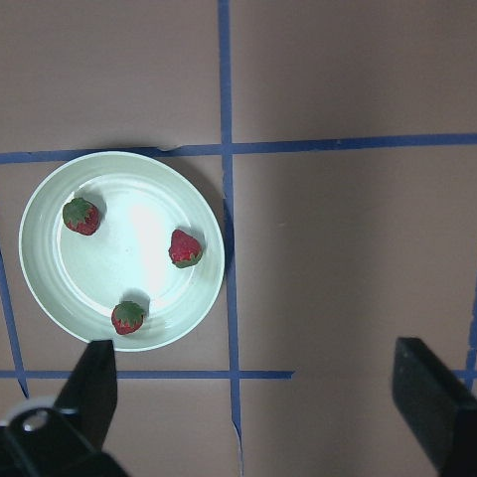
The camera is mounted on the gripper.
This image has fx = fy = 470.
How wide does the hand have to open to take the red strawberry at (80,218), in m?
0.034 m

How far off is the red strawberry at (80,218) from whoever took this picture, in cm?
42.5 cm

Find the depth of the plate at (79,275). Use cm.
46.7 cm

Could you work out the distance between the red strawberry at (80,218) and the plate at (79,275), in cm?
7.2 cm

